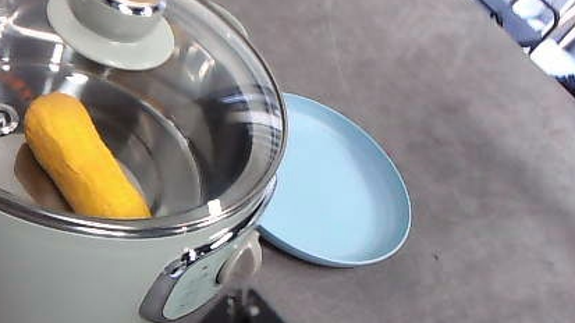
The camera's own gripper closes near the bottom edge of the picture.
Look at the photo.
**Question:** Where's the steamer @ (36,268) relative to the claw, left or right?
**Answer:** Left

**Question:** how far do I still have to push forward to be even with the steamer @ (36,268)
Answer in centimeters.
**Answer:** About 15.9 centimeters

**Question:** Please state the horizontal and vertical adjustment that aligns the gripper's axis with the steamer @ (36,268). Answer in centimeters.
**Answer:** Left by 9.9 centimeters, down by 7.5 centimeters

